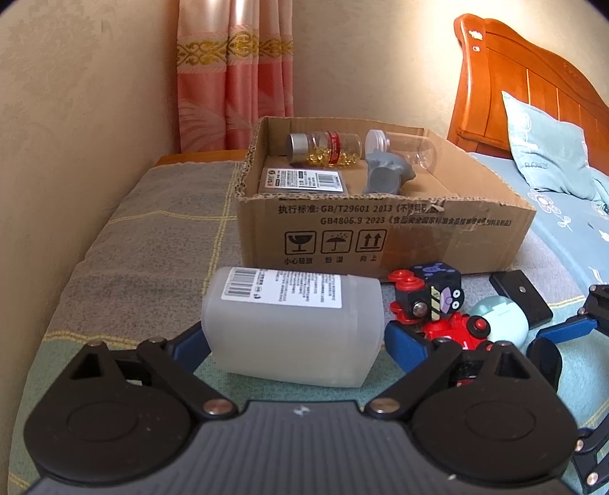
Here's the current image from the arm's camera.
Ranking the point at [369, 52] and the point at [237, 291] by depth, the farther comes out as the point at [369, 52].
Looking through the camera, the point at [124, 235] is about 240 millimetres away.
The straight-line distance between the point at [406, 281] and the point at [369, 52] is 1055 millimetres.
